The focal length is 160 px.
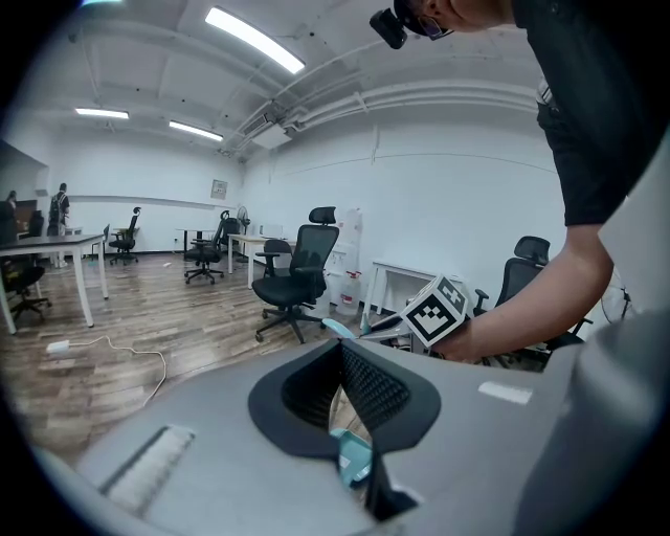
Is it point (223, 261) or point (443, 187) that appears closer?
point (443, 187)

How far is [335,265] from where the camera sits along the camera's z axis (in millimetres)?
2079

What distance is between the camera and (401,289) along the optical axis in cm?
190.3

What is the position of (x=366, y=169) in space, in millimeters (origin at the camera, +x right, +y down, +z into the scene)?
(427, -1388, 2029)

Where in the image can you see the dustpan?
(354, 459)

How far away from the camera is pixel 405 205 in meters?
1.80

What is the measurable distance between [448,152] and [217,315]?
319.0 cm

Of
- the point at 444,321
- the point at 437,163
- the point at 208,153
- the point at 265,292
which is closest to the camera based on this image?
the point at 444,321

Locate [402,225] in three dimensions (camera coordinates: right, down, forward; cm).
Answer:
(81.3, -50.5, 184.6)

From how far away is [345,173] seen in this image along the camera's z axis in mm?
2214

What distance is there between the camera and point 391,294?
1.98m

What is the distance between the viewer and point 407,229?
5.957 ft

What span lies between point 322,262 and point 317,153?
2.30 metres

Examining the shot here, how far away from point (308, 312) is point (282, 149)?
142.42 inches

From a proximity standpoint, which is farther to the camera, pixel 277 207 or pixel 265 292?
pixel 277 207

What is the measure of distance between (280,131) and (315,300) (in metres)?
3.17

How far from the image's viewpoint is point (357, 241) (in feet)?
7.08

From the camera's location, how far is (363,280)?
7.230 ft
